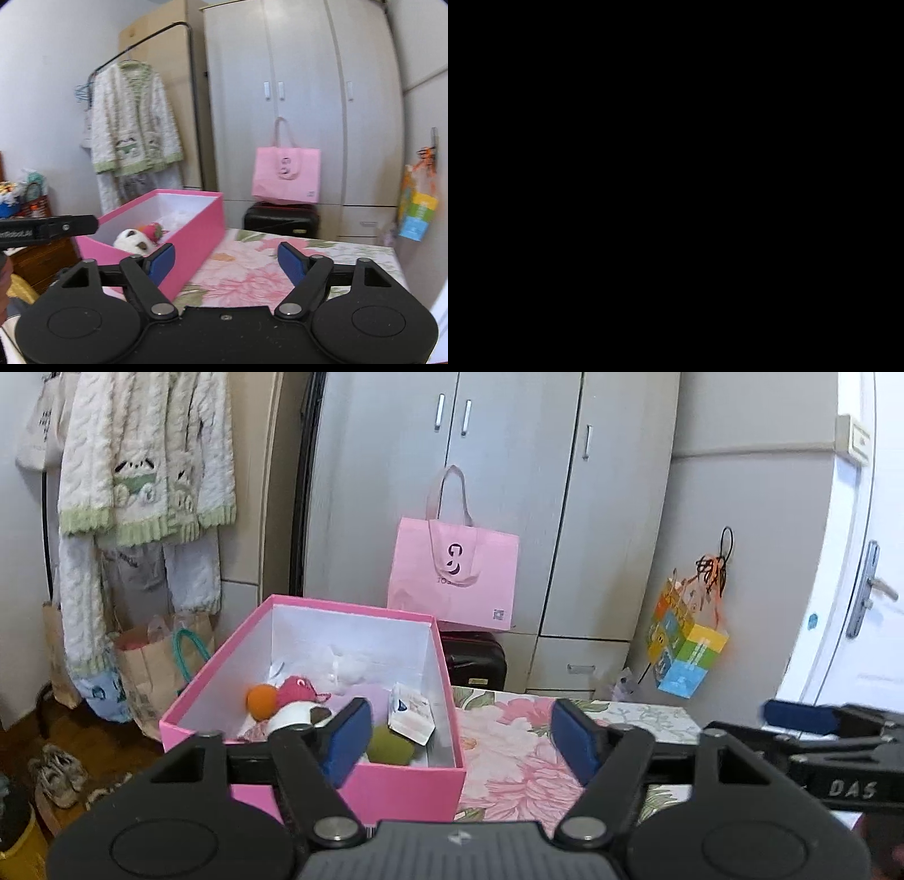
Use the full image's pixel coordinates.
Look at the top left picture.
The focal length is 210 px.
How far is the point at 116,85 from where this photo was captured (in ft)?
3.154

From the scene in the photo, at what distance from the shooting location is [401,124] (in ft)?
2.606

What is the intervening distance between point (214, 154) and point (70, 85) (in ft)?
4.029

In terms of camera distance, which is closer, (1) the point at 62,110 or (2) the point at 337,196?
(2) the point at 337,196

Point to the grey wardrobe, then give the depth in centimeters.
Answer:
(303,93), 95.6 centimeters

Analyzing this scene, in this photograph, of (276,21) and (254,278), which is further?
(276,21)

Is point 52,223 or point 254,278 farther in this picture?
point 254,278

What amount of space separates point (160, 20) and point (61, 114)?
1.014m

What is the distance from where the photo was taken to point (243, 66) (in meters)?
1.023

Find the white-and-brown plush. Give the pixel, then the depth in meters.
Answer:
(134, 239), 0.353 meters

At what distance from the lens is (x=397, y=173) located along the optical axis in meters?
0.861

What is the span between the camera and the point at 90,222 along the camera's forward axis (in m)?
0.155

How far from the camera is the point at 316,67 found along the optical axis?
89.5 centimetres

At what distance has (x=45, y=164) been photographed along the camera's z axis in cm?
110.3

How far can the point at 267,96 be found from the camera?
1.025 metres

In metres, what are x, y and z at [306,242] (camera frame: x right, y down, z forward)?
(0.191, 0.139, 0.462)

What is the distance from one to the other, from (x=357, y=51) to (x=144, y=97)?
3.870 ft

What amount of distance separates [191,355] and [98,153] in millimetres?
1095

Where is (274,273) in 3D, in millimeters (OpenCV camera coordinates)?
(96, 170, 372)
